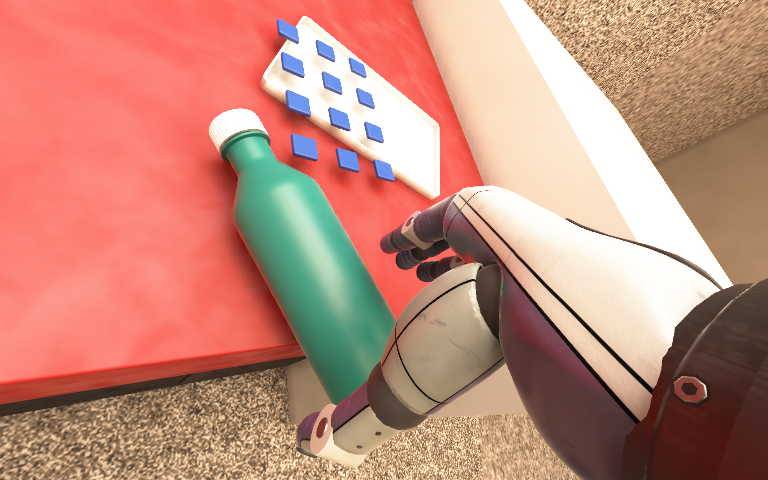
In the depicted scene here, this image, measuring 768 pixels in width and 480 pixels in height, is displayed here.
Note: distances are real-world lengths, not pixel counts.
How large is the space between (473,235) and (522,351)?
0.141ft

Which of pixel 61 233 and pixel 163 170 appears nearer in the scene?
pixel 61 233

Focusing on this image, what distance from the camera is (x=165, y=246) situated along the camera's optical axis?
0.183 meters

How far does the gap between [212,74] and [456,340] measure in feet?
0.958

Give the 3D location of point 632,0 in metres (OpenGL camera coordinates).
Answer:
(0.845, 0.815, -1.055)

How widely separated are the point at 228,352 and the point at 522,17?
726 millimetres

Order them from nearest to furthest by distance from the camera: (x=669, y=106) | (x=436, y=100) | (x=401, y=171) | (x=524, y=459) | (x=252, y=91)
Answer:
(x=252, y=91)
(x=401, y=171)
(x=436, y=100)
(x=524, y=459)
(x=669, y=106)

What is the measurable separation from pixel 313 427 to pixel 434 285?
0.079 metres

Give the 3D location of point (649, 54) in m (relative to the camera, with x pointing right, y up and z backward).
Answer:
(1.109, 0.775, -1.296)

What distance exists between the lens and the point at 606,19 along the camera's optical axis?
110.1cm

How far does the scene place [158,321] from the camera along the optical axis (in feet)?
0.544

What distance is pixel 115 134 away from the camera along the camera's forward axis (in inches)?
7.59

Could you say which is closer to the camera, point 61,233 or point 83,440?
point 61,233

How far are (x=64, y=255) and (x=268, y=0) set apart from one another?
344 mm

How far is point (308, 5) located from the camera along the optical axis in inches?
15.83

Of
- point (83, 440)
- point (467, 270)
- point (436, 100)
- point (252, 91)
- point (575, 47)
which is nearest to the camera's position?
point (467, 270)

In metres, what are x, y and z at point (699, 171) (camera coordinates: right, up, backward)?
(2.133, 0.463, -2.098)

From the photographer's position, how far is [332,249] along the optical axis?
7.15 inches

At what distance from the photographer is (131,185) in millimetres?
186

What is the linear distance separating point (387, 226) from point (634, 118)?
2059mm

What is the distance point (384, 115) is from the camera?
39.5cm

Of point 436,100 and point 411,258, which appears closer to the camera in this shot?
point 411,258

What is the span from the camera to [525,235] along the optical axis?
0.079m
